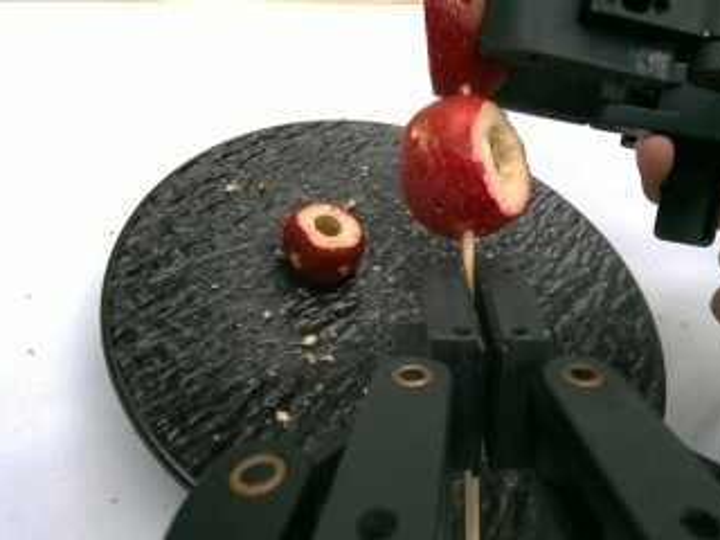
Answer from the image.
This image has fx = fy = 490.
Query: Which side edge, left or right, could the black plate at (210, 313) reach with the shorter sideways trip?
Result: left
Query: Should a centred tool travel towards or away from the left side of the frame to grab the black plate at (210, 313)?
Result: towards
